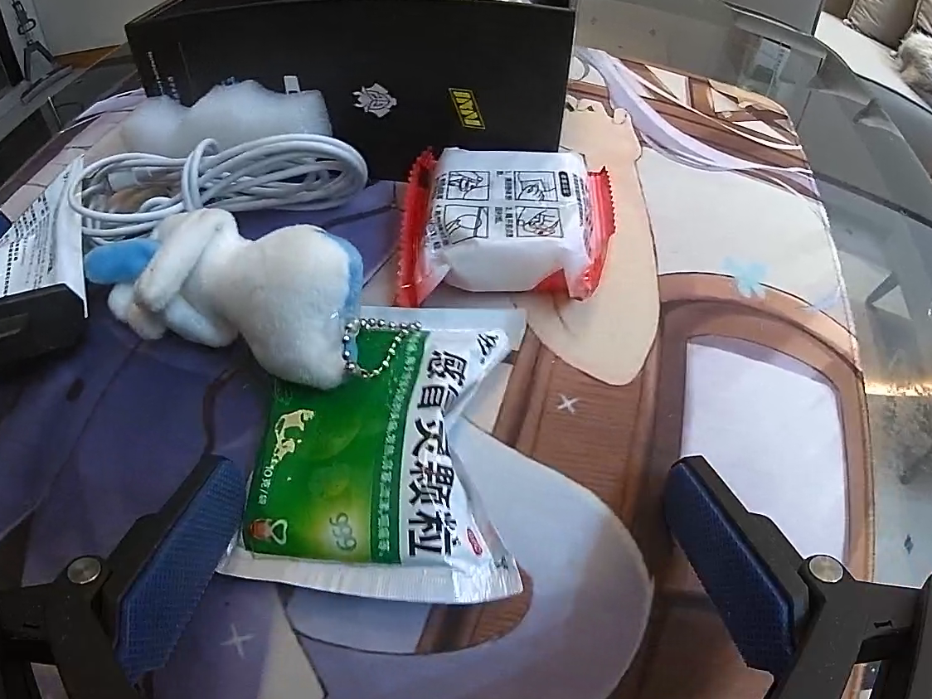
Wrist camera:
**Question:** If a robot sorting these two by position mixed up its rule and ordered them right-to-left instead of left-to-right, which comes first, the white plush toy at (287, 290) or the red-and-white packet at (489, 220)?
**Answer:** The red-and-white packet.

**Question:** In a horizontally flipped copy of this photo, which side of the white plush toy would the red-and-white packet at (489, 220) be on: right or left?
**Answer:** Left.

